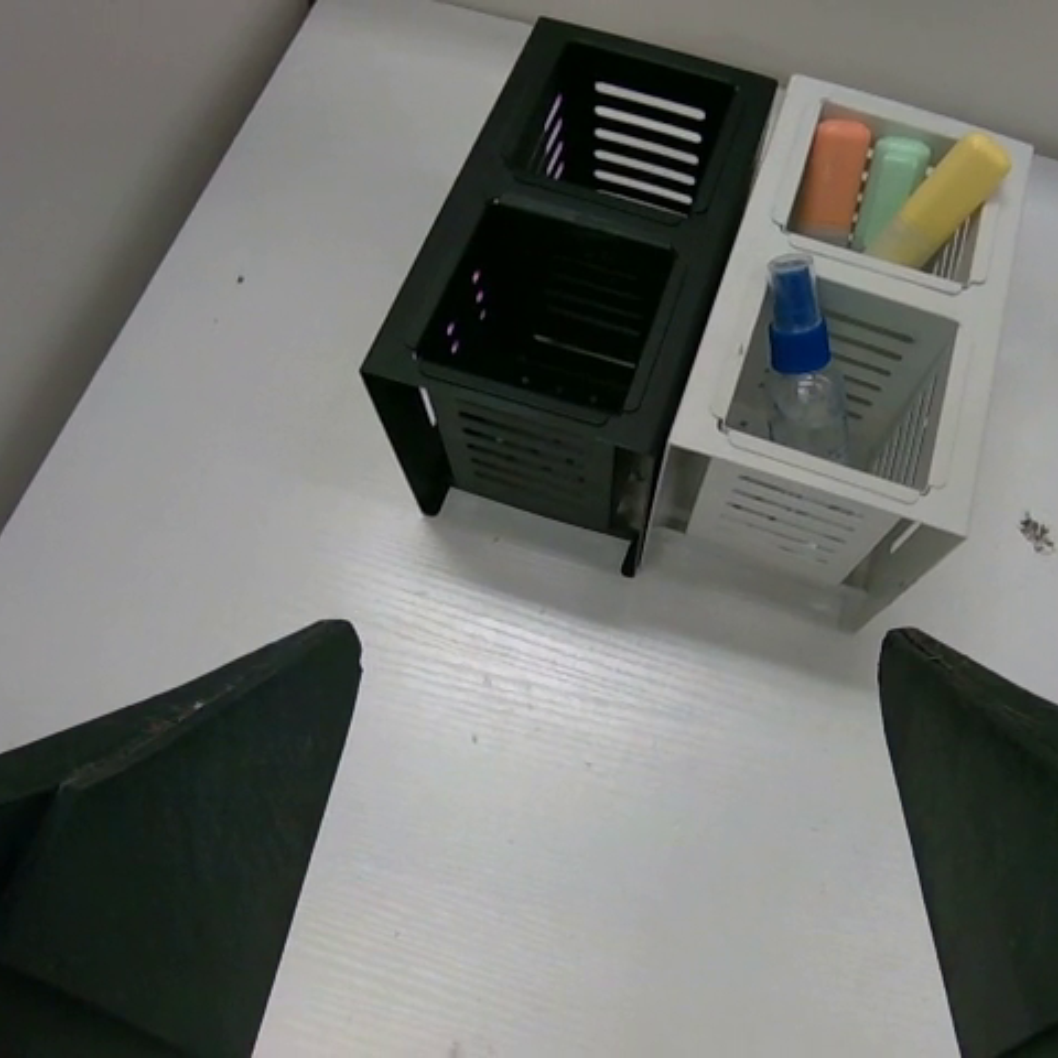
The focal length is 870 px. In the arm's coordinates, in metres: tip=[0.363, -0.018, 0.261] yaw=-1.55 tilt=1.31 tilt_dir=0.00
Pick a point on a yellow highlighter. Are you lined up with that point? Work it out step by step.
Yellow highlighter: pixel (975, 166)
Where the gripper would land, going straight down: (579, 816)
Offset right in the picture ~ 0.140 m
Offset up in the picture ~ 0.224 m
Picture right, in the arm's axes = (cos(yaw), sin(yaw)) = (cos(-1.55), sin(-1.55)) = (0.021, -1.000)
Picture up, in the arm's axes = (-sin(yaw), cos(yaw)) = (1.000, 0.021)
Move = offset right * picture right + offset up * picture up = 0.140 * (0.021, -1.000) + 0.224 * (1.000, 0.021) = (0.227, -0.135) m
Goal = tip + move = (0.363, -0.018) + (0.227, -0.135) = (0.590, -0.153) m
Length of the move = sqrt(0.227**2 + (-0.135)**2) = 0.264 m
Lined up (within 0.02 m)? 0.264 >= 0.02, so no
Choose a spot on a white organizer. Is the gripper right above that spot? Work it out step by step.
White organizer: pixel (858, 530)
Where the gripper would land, going straight down: (579, 816)
Offset right in the picture ~ 0.101 m
Offset up in the picture ~ 0.097 m
Picture right, in the arm's axes = (cos(yaw), sin(yaw)) = (cos(-1.55), sin(-1.55)) = (0.021, -1.000)
Picture up, in the arm's axes = (-sin(yaw), cos(yaw)) = (1.000, 0.021)
Move = offset right * picture right + offset up * picture up = 0.101 * (0.021, -1.000) + 0.097 * (1.000, 0.021) = (0.099, -0.099) m
Goal = tip + move = (0.363, -0.018) + (0.099, -0.099) = (0.462, -0.117) m
Length of the move = sqrt(0.099**2 + (-0.099)**2) = 0.140 m
Lined up (within 0.02 m)? 0.140 >= 0.02, so no
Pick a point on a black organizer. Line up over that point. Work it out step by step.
Black organizer: pixel (589, 331)
Where the gripper would land, going straight down: (579, 816)
Offset right in the picture ~ -0.006 m
Offset up in the picture ~ 0.200 m
Picture right, in the arm's axes = (cos(yaw), sin(yaw)) = (cos(-1.55), sin(-1.55)) = (0.021, -1.000)
Picture up, in the arm's axes = (-sin(yaw), cos(yaw)) = (1.000, 0.021)
Move = offset right * picture right + offset up * picture up = -0.006 * (0.021, -1.000) + 0.200 * (1.000, 0.021) = (0.200, 0.010) m
Goal = tip + move = (0.363, -0.018) + (0.200, 0.010) = (0.563, -0.008) m
Length of the move = sqrt(0.200**2 + 0.010**2) = 0.200 m
Lined up already (within 0.02 m)? 0.200 >= 0.02, so no
